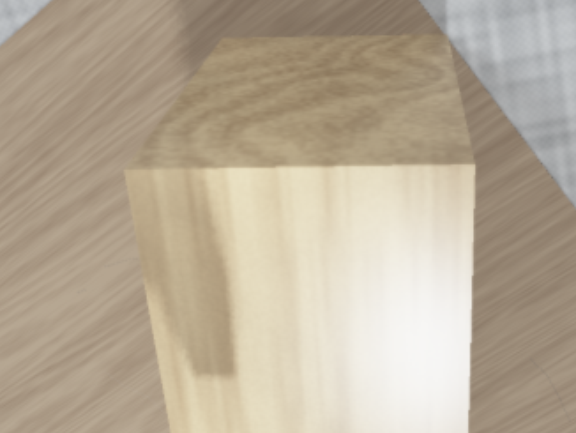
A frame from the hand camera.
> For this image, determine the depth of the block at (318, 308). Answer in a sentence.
Looking through the camera, the block at (318, 308) is about 0.150 m away.
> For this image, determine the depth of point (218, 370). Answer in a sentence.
The estimated depth of point (218, 370) from the camera is 0.160 m.
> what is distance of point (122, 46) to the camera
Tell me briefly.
The depth at point (122, 46) is 0.220 m.
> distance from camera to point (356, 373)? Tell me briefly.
Point (356, 373) has a depth from the camera of 0.156 m.
